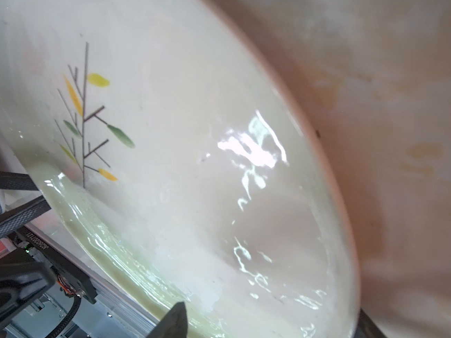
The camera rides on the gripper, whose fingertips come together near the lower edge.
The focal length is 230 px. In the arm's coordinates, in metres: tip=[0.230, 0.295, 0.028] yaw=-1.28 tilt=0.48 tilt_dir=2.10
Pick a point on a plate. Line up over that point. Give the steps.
Plate: at (159, 135)
Going straight down, the gripper lands at: (274, 292)
Error right in the image ~ -0.041 m
Error up in the image ~ 0.065 m
Image right, in the arm's axes = (cos(yaw), sin(yaw)) = (cos(-1.28), sin(-1.28)) = (0.287, -0.958)
Image up, in the arm's axes = (-sin(yaw), cos(yaw)) = (0.958, 0.287)
Move = error right * image right + error up * image up = -0.041 * (0.287, -0.958) + 0.065 * (0.958, 0.287) = (0.051, 0.058) m
New position = tip + move = (0.230, 0.295) + (0.051, 0.058) = (0.281, 0.353) m
Length of the move = sqrt(0.051**2 + 0.058**2) = 0.077 m
Lined up before the move (within 0.02 m)? 0.077 >= 0.02, so no
